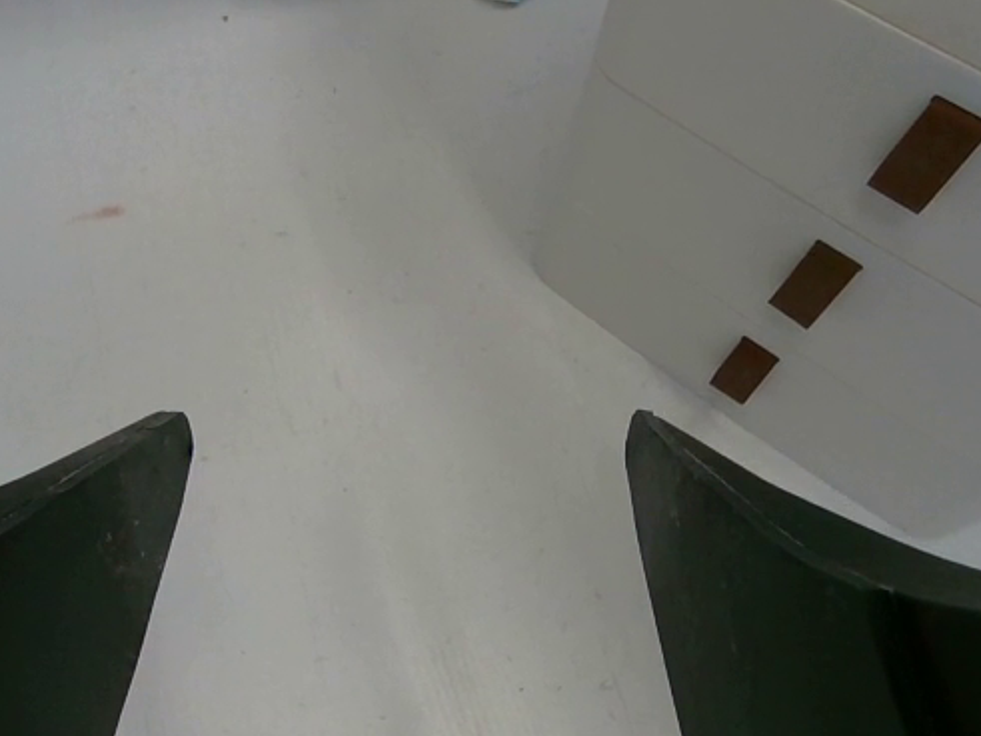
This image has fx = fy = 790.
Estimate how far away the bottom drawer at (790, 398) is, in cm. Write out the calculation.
Real size ≈ 25.2 cm
Opposite edges: (542, 240), (978, 518)
Size in pixels = √((978 − 542)² + (518 − 240)²) = 517 px
Depth = focal length × real size ÷ size in pixels = 790 × 25.2 ÷ 517 = 38.5 cm
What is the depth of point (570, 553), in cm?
38.1
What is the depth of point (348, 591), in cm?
36.3
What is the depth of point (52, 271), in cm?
43.8
